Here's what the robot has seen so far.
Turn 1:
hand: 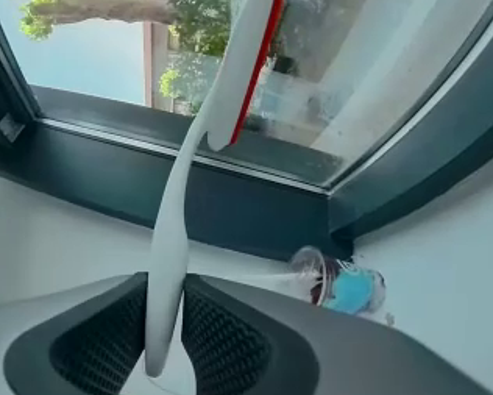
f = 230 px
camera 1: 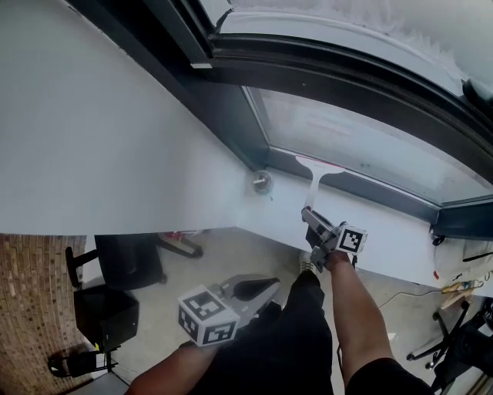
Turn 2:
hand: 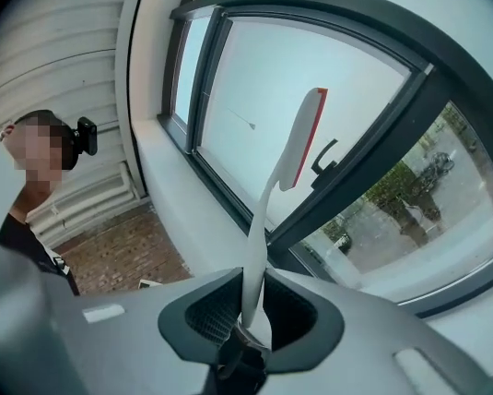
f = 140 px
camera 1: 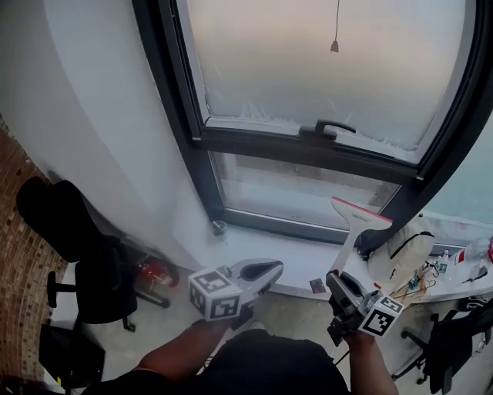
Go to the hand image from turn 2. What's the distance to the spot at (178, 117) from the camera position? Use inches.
The depth is 48.9 inches.
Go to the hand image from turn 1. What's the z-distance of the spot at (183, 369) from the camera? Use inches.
Approximately 11.7 inches.
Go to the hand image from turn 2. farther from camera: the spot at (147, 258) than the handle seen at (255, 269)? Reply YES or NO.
YES
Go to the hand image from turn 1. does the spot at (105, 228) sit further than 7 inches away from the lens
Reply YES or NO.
YES
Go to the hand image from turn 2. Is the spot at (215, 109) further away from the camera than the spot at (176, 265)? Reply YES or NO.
NO
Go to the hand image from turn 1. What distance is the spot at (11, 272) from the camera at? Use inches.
I'd estimate 9.8 inches.
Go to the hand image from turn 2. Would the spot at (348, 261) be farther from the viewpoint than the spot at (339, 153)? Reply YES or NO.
YES
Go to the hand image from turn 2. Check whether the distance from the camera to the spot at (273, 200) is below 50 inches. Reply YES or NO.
YES
